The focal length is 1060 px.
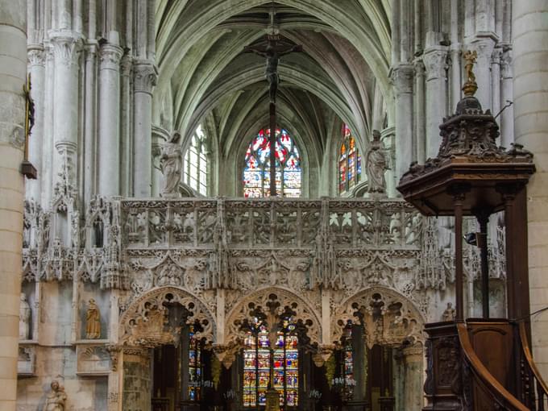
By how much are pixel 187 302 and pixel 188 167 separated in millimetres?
23089

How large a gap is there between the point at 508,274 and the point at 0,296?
582 centimetres

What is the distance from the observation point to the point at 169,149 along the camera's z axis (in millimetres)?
22672

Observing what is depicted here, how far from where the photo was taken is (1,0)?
12.6m

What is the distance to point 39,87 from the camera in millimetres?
22391

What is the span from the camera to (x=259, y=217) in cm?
2170

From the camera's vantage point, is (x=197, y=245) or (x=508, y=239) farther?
(x=197, y=245)

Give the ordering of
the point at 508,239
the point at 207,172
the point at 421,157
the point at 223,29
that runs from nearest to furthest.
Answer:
the point at 508,239, the point at 421,157, the point at 223,29, the point at 207,172

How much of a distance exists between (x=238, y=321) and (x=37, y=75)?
22.0ft

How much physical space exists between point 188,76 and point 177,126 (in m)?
1.85

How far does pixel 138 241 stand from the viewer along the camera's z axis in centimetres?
2161

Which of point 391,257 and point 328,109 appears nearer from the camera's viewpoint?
point 391,257

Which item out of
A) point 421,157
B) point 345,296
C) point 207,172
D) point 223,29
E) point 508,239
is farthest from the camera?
point 207,172

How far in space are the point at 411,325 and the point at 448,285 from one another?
111 cm

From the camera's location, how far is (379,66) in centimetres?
3303

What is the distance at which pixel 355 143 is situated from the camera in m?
44.6

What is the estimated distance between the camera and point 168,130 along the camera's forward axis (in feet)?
123

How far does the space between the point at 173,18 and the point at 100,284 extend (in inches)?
502

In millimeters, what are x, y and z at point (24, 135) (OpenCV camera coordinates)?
(-2993, -836, 12750)

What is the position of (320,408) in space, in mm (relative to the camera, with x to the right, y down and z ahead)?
(1626, 7139, 37281)

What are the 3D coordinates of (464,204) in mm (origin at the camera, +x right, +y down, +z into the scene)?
(2414, -15, 13461)

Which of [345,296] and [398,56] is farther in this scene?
[398,56]

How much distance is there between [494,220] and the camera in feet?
69.7
